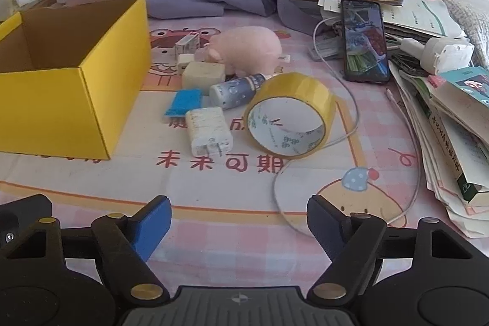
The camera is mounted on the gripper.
the blue packet located at (x=183, y=103) est. width (cm) ... 3.9
farthest of the small bottle located at (x=236, y=91) and the phone located at (x=364, y=39) ... phone
more distant of the pink plush pig located at (x=246, y=49) / the open yellow cardboard box located at (x=43, y=87) ... pink plush pig
the white charger located at (x=209, y=130) measured width (cm) ... 4.4
distance the pink plush pig located at (x=246, y=49) to the small bottle located at (x=236, y=91) (cm) ... 6.8
the blue packet located at (x=183, y=103) distance from lens (cm) ... 38.1
